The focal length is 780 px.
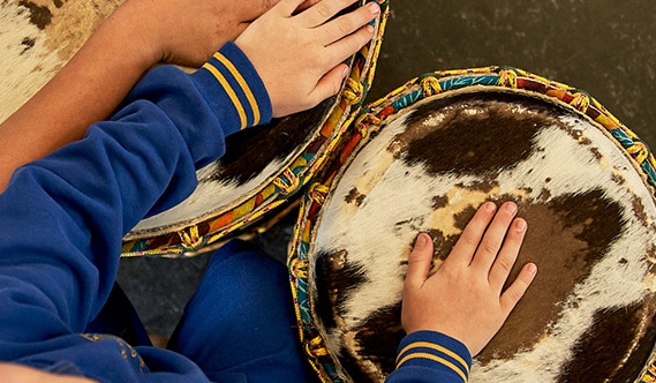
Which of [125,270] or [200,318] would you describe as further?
[125,270]

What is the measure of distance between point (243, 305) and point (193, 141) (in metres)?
0.27

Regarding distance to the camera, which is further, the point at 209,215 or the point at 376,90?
the point at 376,90

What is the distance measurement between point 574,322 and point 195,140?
481 mm

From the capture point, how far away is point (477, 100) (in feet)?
3.12

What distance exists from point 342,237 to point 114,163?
0.96 feet

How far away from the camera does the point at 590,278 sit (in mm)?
917

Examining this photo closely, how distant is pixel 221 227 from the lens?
0.95m

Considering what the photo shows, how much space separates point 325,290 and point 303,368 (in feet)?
0.38

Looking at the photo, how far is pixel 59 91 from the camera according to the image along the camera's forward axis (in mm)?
823

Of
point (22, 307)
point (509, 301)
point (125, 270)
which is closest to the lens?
point (22, 307)

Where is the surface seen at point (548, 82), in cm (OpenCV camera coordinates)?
(26, -13, 97)

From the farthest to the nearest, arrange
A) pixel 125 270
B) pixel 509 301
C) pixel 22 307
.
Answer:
pixel 125 270 → pixel 509 301 → pixel 22 307

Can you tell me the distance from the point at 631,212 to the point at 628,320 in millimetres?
124

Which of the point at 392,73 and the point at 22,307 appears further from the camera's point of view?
the point at 392,73

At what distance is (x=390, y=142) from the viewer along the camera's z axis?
36.8 inches

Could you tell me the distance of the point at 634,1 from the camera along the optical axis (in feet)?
4.87

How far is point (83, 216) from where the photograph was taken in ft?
2.53

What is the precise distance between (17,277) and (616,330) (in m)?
0.66

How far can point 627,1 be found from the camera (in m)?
1.48

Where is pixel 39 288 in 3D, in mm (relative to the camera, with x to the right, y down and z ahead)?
(-274, 92, 716)

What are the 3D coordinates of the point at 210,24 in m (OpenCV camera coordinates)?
(-0.13, -0.18, 0.87)

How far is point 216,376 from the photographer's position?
93 cm
